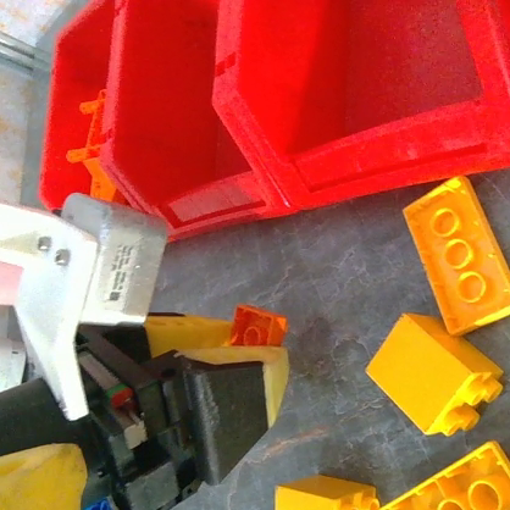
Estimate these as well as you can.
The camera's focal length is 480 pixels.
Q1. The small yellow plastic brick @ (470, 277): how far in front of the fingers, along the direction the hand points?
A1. About 11.4cm

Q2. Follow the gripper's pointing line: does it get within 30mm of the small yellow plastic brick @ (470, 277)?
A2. No

